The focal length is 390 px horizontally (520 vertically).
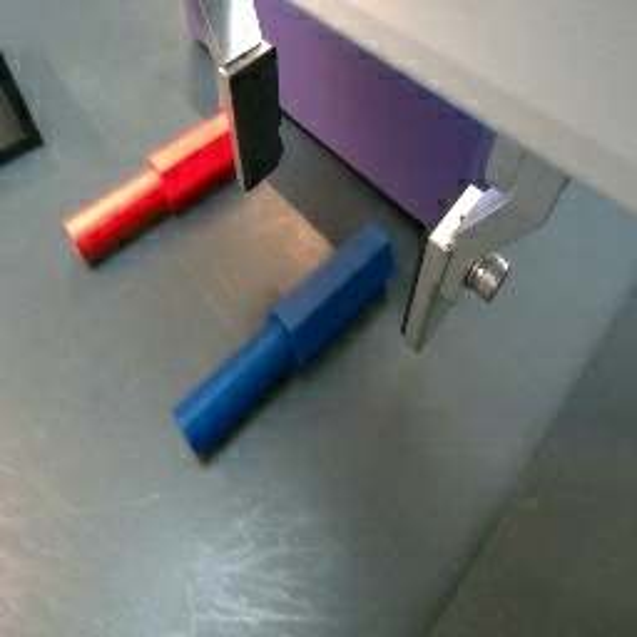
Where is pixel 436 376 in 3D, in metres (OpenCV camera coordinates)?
(0.051, 0.018, 0.157)

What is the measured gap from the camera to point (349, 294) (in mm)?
157

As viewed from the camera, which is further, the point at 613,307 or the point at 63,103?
the point at 63,103

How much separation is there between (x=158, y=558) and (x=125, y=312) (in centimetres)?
8.4

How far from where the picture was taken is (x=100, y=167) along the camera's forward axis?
22.1 cm

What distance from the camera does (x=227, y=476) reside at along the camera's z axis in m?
0.139

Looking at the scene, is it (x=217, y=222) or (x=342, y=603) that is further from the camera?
(x=217, y=222)

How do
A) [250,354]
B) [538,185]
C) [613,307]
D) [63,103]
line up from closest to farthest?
[538,185] < [250,354] < [613,307] < [63,103]

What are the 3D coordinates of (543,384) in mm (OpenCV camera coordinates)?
(94, 20, 155)

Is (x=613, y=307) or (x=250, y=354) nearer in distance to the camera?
(x=250, y=354)

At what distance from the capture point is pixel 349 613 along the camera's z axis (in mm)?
119

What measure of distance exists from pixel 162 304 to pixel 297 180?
8.8 centimetres

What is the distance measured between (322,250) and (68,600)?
0.141m

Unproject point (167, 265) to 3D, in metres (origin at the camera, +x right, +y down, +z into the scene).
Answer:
(-0.069, -0.019, 0.186)

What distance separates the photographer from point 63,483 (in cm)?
13.8

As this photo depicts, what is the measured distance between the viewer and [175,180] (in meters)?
0.191

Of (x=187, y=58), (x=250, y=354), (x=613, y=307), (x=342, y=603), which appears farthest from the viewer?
(x=187, y=58)

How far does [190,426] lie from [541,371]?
138 millimetres

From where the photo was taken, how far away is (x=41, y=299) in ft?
0.580

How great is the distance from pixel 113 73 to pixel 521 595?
31.6 centimetres

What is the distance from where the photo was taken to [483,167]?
0.155m

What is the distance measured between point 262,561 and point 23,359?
12.1cm

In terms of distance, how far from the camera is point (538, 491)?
0.402 ft
